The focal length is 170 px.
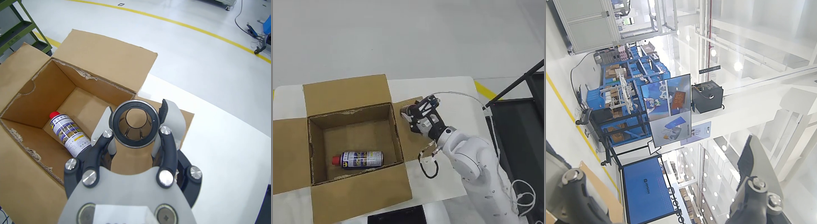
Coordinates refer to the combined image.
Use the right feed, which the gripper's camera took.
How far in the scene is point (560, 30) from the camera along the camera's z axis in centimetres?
251.9

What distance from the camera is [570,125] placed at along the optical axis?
1.942m

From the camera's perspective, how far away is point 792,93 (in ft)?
12.766

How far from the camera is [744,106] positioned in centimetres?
351.3

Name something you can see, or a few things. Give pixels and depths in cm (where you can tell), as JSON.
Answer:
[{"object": "blue sign", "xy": [650, 193], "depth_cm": 285.2}, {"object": "screen", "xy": [670, 110]}]

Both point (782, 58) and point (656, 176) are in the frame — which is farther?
point (782, 58)

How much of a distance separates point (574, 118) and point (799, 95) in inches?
172.96

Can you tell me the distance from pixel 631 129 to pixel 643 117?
0.305 metres

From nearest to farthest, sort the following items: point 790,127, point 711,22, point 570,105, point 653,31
point 570,105, point 653,31, point 790,127, point 711,22

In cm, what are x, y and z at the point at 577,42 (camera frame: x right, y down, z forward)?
(-168.5, -113.7, 262.2)

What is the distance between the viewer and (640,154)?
324.6 centimetres

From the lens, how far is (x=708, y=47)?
7.053m

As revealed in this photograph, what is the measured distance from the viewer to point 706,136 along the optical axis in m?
3.536

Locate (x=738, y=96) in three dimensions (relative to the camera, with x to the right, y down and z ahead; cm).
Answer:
(119.8, -32.8, 365.2)

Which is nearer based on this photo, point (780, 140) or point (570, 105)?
point (570, 105)

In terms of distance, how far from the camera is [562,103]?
190.9 centimetres

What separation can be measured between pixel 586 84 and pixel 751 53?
16.668ft

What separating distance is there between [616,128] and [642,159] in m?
0.975
